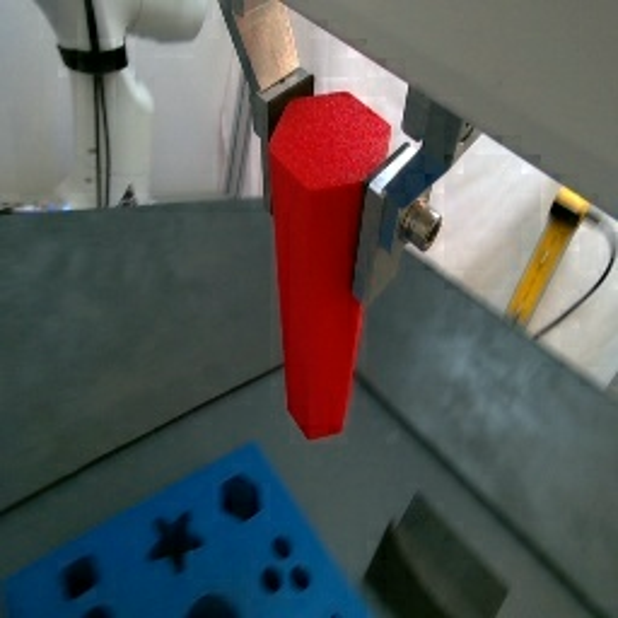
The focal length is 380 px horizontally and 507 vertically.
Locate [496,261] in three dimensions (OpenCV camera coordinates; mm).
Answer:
(350, -67, 677)

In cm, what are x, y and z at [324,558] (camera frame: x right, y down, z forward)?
(2.1, 17.4, 35.2)

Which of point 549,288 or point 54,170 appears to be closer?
point 549,288

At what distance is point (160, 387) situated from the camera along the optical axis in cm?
46.0

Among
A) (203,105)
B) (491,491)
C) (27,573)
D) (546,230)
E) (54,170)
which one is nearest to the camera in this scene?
(27,573)

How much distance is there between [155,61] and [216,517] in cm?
85.2

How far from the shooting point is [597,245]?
604 millimetres

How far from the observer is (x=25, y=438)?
35.8cm

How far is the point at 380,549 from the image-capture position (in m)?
0.387

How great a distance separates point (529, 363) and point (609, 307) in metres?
0.155

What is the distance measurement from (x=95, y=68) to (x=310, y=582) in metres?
0.518

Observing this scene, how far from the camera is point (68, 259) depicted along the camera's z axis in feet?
1.319

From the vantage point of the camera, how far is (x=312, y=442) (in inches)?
20.52

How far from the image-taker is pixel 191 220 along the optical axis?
20.39 inches

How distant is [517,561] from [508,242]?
38.7 cm

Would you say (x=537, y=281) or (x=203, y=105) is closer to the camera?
(x=537, y=281)

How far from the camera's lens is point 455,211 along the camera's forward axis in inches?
27.90

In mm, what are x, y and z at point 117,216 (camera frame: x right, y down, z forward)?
(-218, -85, 444)

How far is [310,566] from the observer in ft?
1.126

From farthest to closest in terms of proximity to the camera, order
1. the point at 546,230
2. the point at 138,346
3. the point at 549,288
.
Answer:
the point at 549,288
the point at 546,230
the point at 138,346

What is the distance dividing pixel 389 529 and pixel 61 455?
33.5 centimetres

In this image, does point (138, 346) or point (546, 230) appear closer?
point (138, 346)

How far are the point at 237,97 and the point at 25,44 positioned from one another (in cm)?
48.1
